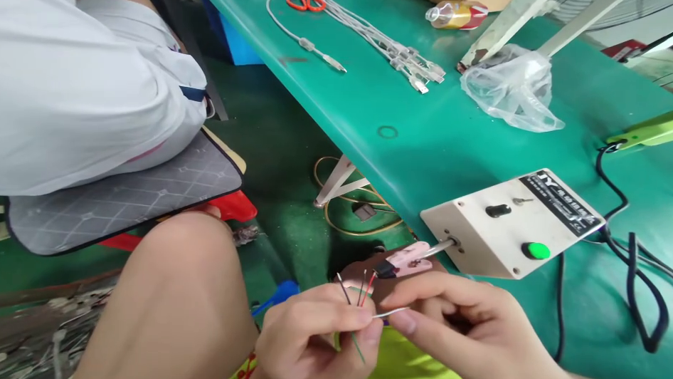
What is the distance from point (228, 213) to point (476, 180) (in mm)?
854

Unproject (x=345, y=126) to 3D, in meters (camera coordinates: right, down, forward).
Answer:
(0.012, -0.114, 0.294)

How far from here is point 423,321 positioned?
0.149 metres

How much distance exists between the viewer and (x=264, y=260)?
3.115 feet

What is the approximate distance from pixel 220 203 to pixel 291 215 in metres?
0.315

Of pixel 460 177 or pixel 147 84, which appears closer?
pixel 460 177

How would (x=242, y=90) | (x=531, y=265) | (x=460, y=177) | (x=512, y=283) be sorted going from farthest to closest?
1. (x=242, y=90)
2. (x=460, y=177)
3. (x=512, y=283)
4. (x=531, y=265)

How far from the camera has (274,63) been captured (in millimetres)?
332

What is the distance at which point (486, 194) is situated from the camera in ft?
0.683

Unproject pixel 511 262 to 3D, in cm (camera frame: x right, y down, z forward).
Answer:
(14.1, 7.7, 17.8)

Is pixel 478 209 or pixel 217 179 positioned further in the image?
pixel 217 179

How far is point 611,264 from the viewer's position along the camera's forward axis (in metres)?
0.282

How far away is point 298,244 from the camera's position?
0.975 meters

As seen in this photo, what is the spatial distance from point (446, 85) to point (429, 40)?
31.4 centimetres

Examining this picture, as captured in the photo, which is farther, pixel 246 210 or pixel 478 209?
pixel 246 210

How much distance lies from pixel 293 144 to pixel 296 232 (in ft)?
1.906

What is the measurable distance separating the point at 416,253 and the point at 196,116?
51.4cm

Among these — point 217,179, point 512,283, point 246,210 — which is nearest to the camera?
point 512,283

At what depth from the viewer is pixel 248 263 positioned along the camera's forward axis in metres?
0.954

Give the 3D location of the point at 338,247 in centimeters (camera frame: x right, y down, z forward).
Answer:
(1.4, 34.1, 103.0)

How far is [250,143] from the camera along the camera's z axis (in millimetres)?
1159

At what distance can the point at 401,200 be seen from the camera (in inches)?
10.27

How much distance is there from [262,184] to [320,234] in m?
0.426
